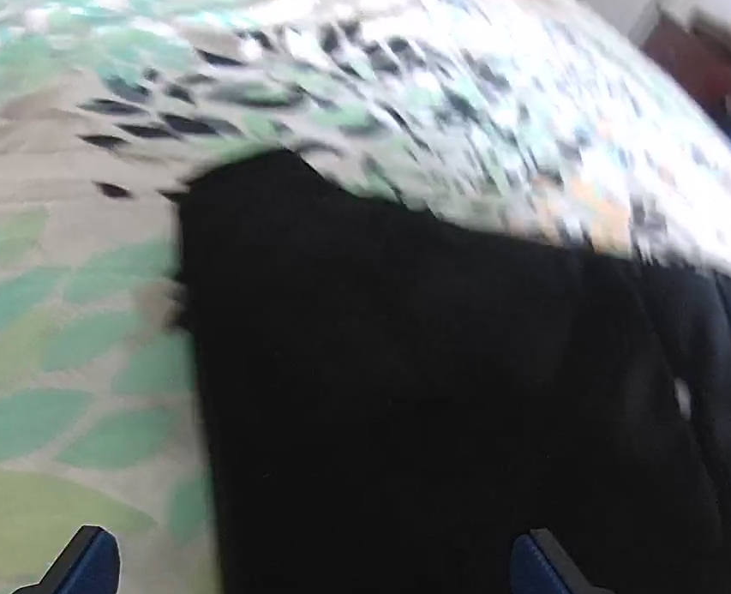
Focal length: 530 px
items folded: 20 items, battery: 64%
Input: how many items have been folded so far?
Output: 20 items
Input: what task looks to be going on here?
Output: handling or folding a garment
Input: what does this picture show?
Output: a dark piece of clothing or cloth lying on leaf-patterned bedding, with two blue gripper tips at the bottom edge.
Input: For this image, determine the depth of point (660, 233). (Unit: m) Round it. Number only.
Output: 0.45
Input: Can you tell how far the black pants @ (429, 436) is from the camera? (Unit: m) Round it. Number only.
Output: 0.20
